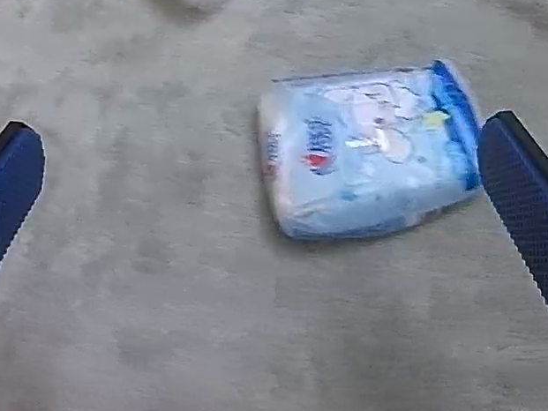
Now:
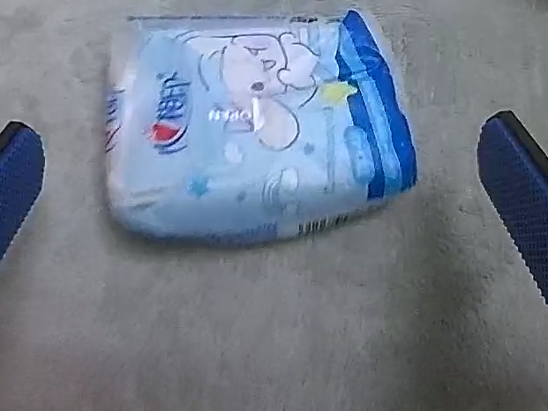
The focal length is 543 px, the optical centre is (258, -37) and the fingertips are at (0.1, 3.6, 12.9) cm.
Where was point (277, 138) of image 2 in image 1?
[398, 155]
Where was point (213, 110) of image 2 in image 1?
[350, 140]
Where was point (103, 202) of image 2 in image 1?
[269, 218]
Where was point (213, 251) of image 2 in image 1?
[356, 244]
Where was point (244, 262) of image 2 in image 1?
[378, 249]
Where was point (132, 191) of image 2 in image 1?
[299, 204]
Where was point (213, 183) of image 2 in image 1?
[358, 191]
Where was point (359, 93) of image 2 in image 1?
[451, 117]
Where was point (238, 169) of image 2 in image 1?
[374, 179]
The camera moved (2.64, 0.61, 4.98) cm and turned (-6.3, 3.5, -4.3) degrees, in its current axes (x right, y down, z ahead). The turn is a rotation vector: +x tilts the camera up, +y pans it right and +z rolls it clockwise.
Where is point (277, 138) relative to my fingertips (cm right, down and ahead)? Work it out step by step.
Same point in image 1: (398, 155)
Lens distortion: too large to triangulate
Depth ≈ 11.9 cm
Right of the camera ≈ 0.4 cm
Down from the camera ≈ 4.0 cm
Offset = (right, down, depth) - fingertips = (0.4, 4.0, 11.9) - (0.1, 3.6, 12.9) = (0.3, 0.4, -1.0) cm
Would closing now pinch that exact spot? yes
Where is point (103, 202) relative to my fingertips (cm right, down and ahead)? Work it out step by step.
Same point in image 1: (269, 218)
Lens distortion: too large to triangulate
Depth ≈ 12.7 cm
Right of the camera ≈ -4.0 cm
Down from the camera ≈ 6.2 cm
Offset = (right, down, depth) - fingertips = (-4.0, 6.2, 12.7) - (0.1, 3.6, 12.9) = (-4.1, 2.6, -0.2) cm
Would closing now pinch that exact spot? no
